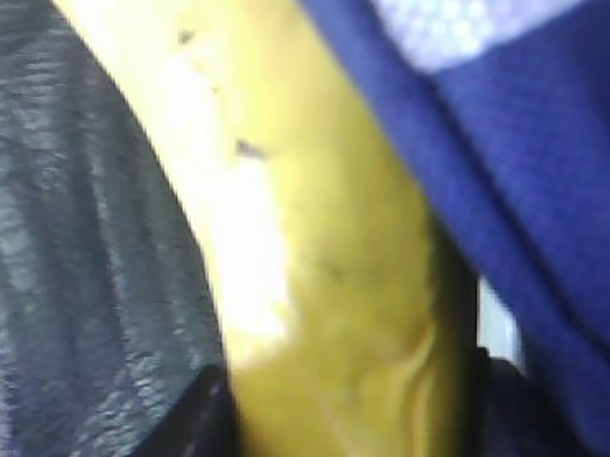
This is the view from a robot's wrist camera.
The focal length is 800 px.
- The point at (217, 45) closer than the point at (207, 380)?
(a) Yes
(b) No
- (a) Yes
- Depth to the point at (221, 58), please.
(a) 44 mm
(b) 84 mm
(c) 12 mm
(d) 23 mm
- (b) 84 mm
- Work out how far the point at (554, 306) is from the camera's viewpoint.
(a) 28 mm
(b) 80 mm
(c) 48 mm
(d) 135 mm
- (b) 80 mm
